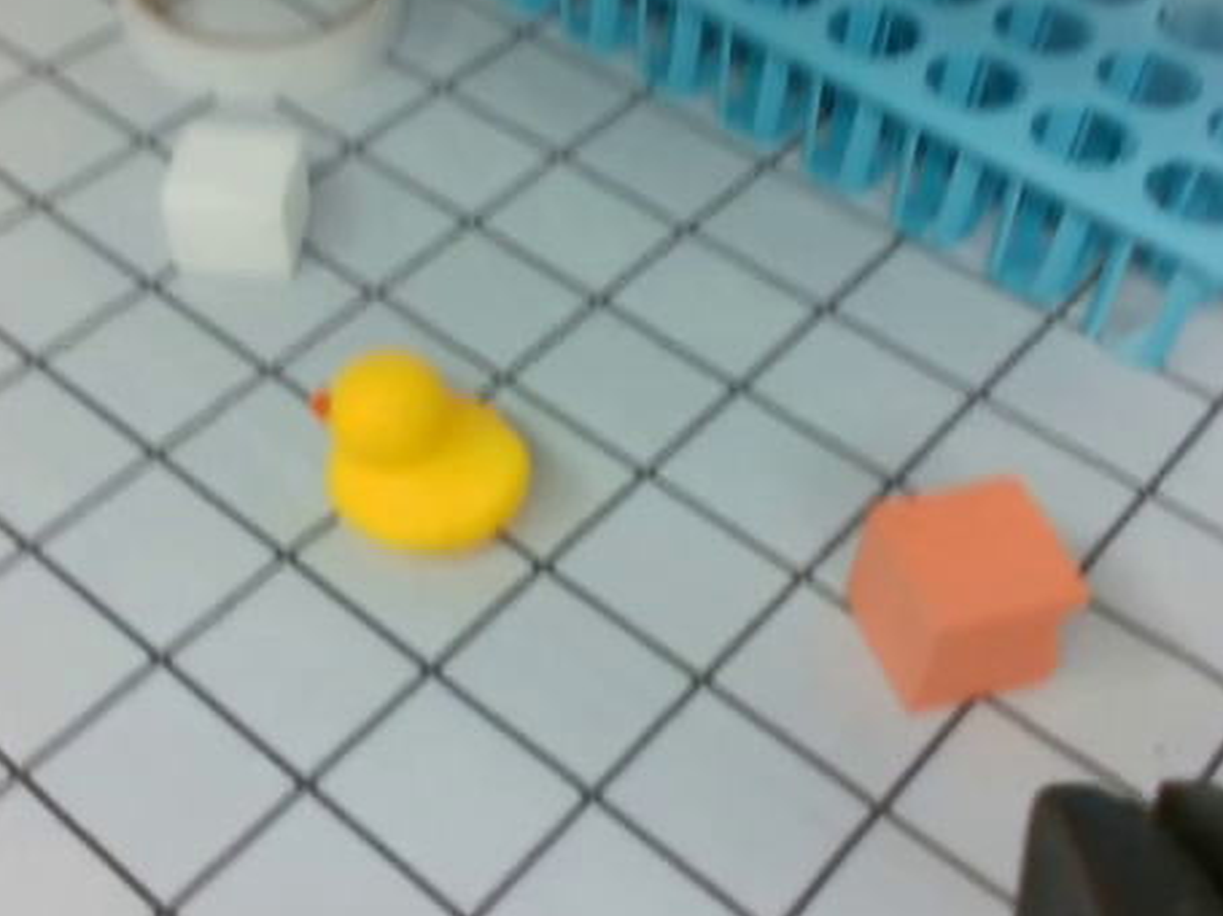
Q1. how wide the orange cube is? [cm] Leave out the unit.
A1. 5.1

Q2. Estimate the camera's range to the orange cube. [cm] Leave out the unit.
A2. 34.8

